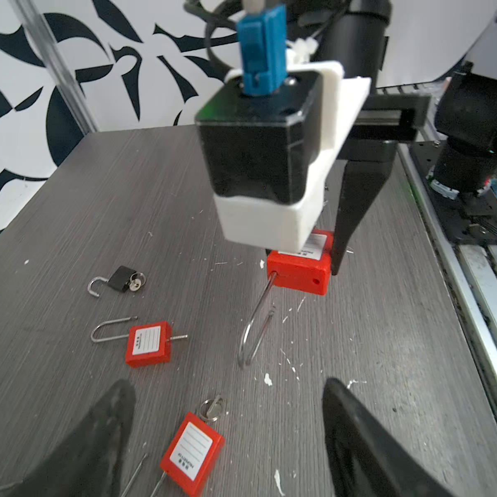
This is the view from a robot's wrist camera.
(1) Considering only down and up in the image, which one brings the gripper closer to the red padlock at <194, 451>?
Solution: down
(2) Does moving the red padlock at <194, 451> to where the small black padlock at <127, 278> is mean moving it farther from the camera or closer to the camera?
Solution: farther
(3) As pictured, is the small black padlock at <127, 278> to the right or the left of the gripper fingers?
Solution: left
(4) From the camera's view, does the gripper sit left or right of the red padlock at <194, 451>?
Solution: right
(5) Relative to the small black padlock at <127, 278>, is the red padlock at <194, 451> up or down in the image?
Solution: down
